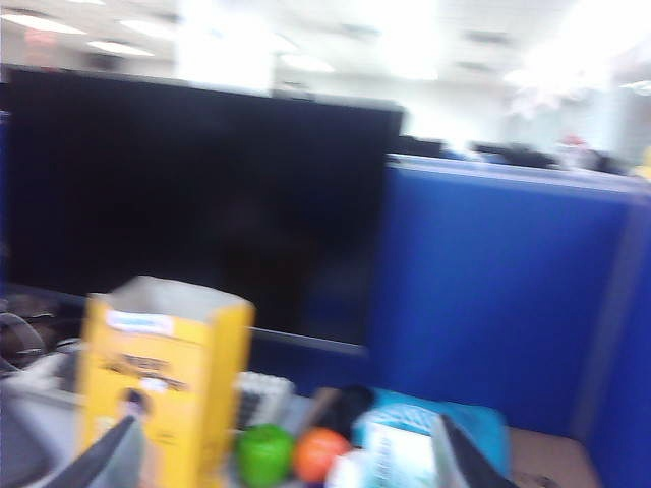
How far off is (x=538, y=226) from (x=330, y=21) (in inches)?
161.81

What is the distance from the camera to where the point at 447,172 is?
2.397ft

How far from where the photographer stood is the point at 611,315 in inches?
28.23

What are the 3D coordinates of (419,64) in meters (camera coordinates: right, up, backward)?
(0.807, 1.629, -4.246)

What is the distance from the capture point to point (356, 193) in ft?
2.092

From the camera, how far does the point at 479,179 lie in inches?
28.30

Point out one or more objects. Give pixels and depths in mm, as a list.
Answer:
- bag (164, 377): 481 mm

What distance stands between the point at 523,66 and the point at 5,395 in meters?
4.381

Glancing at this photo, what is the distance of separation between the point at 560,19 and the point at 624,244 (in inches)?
158.30

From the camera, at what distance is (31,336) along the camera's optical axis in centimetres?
83.4

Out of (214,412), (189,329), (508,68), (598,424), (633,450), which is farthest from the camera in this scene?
(508,68)

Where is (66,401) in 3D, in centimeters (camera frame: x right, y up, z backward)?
(-42.0, -25.1, -73.6)

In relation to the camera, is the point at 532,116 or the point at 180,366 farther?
the point at 532,116

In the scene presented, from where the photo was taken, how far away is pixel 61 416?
2.402 feet

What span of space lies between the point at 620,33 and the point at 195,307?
14.134 ft

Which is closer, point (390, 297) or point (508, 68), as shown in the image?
point (390, 297)

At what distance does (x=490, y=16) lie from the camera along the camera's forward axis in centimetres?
404.6

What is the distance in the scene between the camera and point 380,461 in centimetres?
54.1
